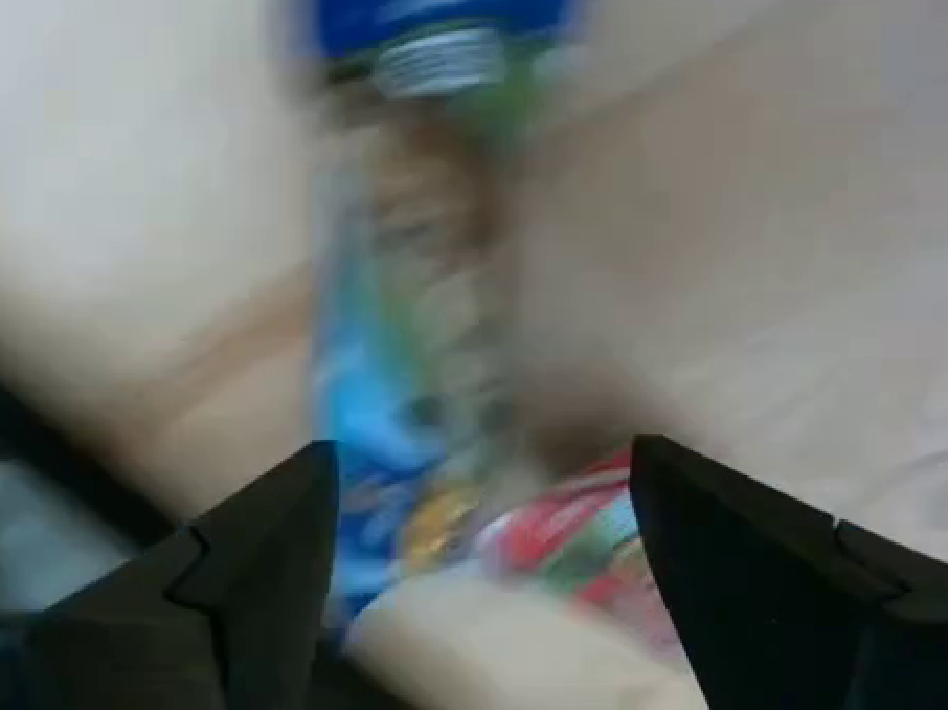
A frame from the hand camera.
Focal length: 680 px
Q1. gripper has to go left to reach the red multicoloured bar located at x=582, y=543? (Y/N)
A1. N

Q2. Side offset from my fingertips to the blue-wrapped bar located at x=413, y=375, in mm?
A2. Maybe 11 mm left.

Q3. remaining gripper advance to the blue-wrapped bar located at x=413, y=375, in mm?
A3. 6 mm ahead.

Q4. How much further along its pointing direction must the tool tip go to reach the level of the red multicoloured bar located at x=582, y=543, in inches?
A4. 0.6 in in the pointing direction.

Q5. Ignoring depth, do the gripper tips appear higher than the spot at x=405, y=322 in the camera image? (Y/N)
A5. N.

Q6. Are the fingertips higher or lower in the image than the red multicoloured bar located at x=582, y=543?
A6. In the image, the fingertips appear higher than the red multicoloured bar located at x=582, y=543.

